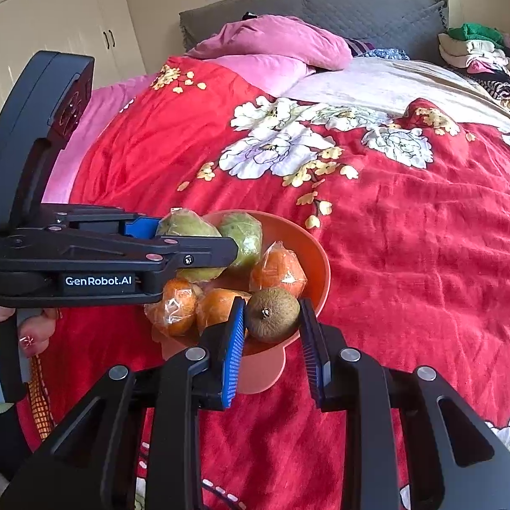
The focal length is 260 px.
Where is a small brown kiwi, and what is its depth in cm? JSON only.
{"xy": [274, 318], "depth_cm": 10.4}
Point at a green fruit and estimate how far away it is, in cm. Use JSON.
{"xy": [187, 228], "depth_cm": 15.5}
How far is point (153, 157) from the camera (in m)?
0.362
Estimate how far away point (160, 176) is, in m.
0.339
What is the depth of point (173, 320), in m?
0.150
